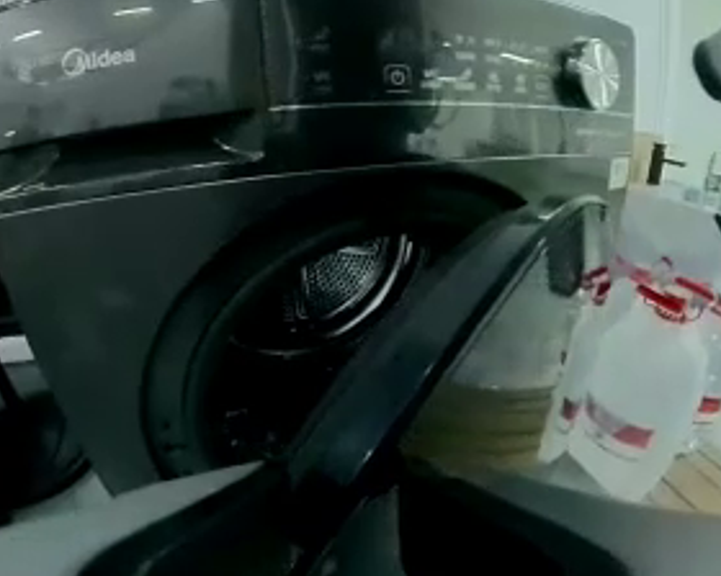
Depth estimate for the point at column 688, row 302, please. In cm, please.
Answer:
68.5 centimeters
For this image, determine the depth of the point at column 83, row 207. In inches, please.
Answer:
8.4 inches
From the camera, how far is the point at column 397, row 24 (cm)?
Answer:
22.8 centimeters
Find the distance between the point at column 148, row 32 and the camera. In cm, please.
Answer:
18.5 centimeters
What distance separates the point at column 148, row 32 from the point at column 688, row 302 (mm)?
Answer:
967 millimeters
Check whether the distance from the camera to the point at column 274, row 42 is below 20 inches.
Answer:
yes
